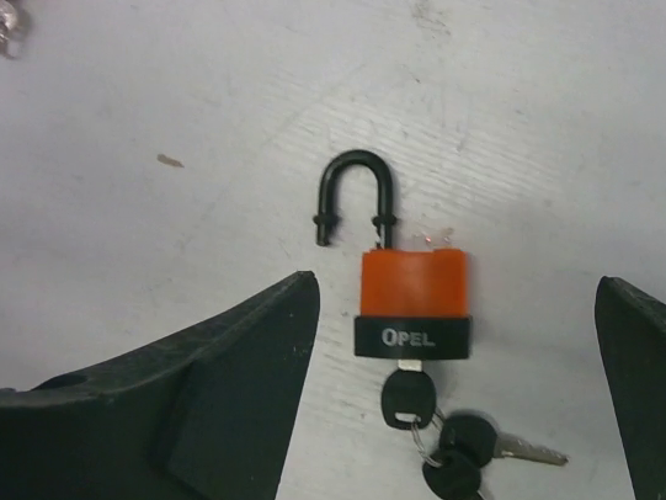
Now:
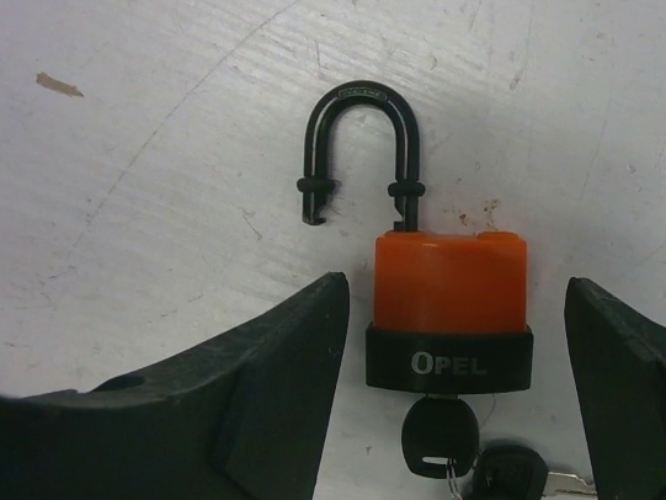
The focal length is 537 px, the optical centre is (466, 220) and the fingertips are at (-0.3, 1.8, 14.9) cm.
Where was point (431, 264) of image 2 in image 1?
[398, 269]
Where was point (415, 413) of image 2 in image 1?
[391, 379]
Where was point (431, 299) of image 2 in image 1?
[396, 293]
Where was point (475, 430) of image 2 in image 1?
[433, 391]
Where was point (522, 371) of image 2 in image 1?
[461, 344]
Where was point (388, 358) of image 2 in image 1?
[367, 335]
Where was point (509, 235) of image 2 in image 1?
[455, 250]
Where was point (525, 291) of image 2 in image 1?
[465, 288]
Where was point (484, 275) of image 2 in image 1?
[434, 277]
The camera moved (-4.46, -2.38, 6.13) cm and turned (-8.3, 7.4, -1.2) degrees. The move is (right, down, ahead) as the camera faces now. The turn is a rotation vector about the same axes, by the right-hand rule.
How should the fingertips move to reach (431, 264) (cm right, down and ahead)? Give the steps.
In image 1: (398, 269)
Lens distortion: small
Without the rotation = (398, 269) rotated by (8.3, -7.4, 1.2) degrees = (326, 189)
Shift in x = 326 − 431 = -105 px
Pixels from centre = 326 − 466 = -140 px
Depth = (focal length × move right − pixels from centre × move ahead) ÷ shift = (537 × (-4.46) − (-140) × 6.13) ÷ (-105) = (-2395.02 − (-858.2)) ÷ (-105) = -1536.82 ÷ (-105) = 14.6 cm
Right of the camera = (x − centre x) × depth ÷ focal length = (431 − 466) × 14.6 ÷ 537 = -1.0 cm
Down from the camera = (y − centre y) × depth ÷ focal length = (264 − 220) × 14.6 ÷ 537 = 1.2 cm
Offset = (right, down, depth) − fingertips = (-1.0, 1.2, 14.6) − (-0.3, 1.8, 14.9) = (-0.7, -0.6, -0.3) cm
Would closing now pinch that exact spot? yes
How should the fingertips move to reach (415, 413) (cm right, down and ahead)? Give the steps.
In image 1: (391, 379)
Lens distortion: small
Without the rotation = (391, 379) rotated by (8.3, -7.4, 1.2) degrees = (320, 298)
Shift in y = 298 − 413 = -115 px
Pixels from centre = 298 − 220 = 78 px
Depth = (focal length × move down − pixels from centre × move ahead) ÷ shift = (537 × (-2.38) − 78 × 6.13) ÷ (-115) = (-1278.06 − 478.14) ÷ (-115) = -1756.2 ÷ (-115) = 15.3 cm
Right of the camera = (x − centre x) × depth ÷ focal length = (415 − 466) × 15.3 ÷ 537 = -1.5 cm
Down from the camera = (y − centre y) × depth ÷ focal length = (413 − 220) × 15.3 ÷ 537 = 5.5 cm
Offset = (right, down, depth) − fingertips = (-1.5, 5.5, 15.3) − (-0.3, 1.8, 14.9) = (-1.2, 3.7, 0.4) cm
Would closing now pinch that exact spot? no
